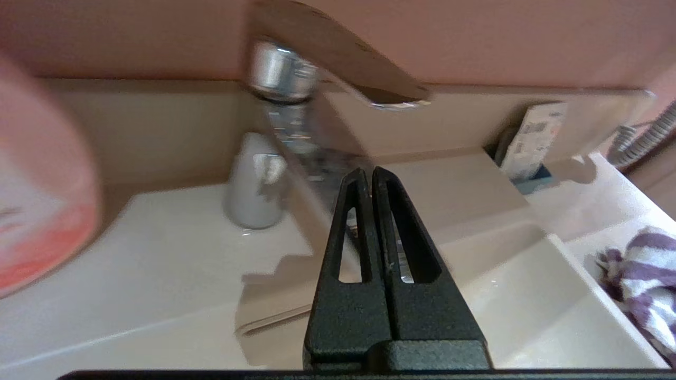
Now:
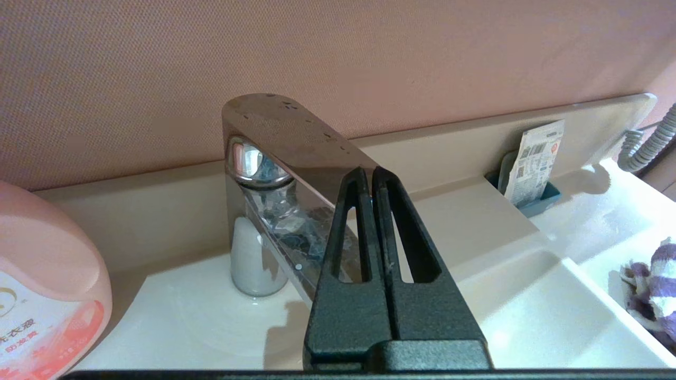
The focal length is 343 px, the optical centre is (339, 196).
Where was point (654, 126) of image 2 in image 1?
[649, 124]
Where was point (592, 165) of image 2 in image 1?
[582, 157]
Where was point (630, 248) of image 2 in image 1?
[607, 236]
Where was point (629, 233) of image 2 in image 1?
[608, 222]
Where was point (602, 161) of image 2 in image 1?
[591, 154]
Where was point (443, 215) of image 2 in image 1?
[441, 178]
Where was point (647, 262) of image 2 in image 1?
[622, 249]
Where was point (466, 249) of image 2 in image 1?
[460, 213]
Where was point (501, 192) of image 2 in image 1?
[498, 165]
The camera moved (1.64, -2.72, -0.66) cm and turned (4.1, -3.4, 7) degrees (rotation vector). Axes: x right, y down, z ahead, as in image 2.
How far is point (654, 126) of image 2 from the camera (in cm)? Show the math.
Match in image 1: (649, 124)
Lens distortion: small
Without the rotation = (649, 124) rotated by (-4.1, 3.4, -7) degrees = (672, 106)
Parallax in y = 106 − 126 = -20 px
Pixels from centre = 106 − 196 = -90 px
Depth = (focal length × move down − pixels from centre × move ahead) / parallax = (343 × (-2.72) − (-90) × (-0.66)) / (-20) = (-932.96 − 59.4) / (-20) = -992.36 / (-20) = 49.6 cm
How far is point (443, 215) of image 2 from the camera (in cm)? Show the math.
Match in image 1: (441, 178)
Lens distortion: small
Without the rotation = (441, 178) rotated by (-4.1, 3.4, -7) degrees = (462, 189)
Parallax in y = 189 − 215 = -26 px
Pixels from centre = 189 − 196 = -7 px
Depth = (focal length × move down − pixels from centre × move ahead) / parallax = (343 × (-2.72) − (-7) × (-0.66)) / (-26) = (-932.96 − 4.62) / (-26) = -937.58 / (-26) = 36.1 cm
